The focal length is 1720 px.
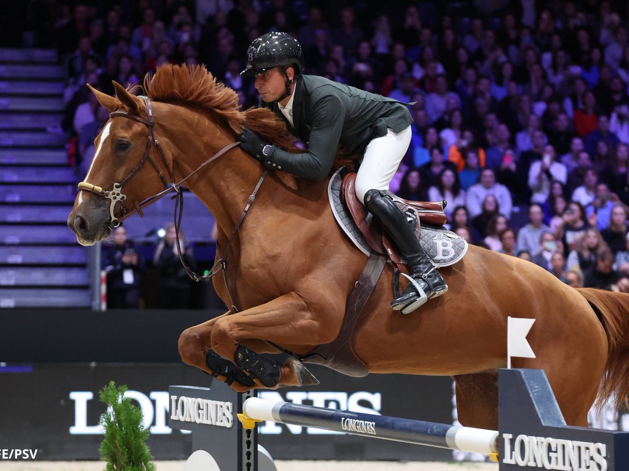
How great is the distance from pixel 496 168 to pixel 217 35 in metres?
4.42

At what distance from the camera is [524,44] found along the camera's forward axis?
968 inches

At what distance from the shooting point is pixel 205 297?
16.8m

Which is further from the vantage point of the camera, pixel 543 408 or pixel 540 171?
pixel 540 171

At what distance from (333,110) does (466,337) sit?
4.26 feet

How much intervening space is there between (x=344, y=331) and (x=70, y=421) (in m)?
6.86

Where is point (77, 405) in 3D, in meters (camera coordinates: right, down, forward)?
(-1.97, 1.42, 14.31)

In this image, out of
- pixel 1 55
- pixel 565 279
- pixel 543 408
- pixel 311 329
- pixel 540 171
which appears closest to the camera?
pixel 543 408

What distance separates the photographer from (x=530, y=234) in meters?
18.8

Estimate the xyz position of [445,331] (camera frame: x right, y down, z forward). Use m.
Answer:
(0.62, 0.46, 8.19)

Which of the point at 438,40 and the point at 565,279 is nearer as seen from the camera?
the point at 565,279

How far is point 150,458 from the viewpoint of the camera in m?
9.57

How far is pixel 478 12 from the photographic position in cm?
2677

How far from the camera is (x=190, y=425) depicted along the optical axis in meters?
8.66

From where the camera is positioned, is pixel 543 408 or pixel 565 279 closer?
pixel 543 408

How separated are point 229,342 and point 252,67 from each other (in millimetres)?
1393

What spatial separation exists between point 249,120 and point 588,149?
1495 cm

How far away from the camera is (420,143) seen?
836 inches

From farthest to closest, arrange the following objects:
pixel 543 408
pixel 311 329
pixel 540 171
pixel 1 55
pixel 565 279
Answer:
pixel 1 55 → pixel 540 171 → pixel 565 279 → pixel 311 329 → pixel 543 408

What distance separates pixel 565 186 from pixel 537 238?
107 inches

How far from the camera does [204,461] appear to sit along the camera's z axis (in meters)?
8.34

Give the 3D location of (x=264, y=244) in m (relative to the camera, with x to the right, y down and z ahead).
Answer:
(-0.22, 0.04, 7.79)

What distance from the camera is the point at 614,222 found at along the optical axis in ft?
62.2
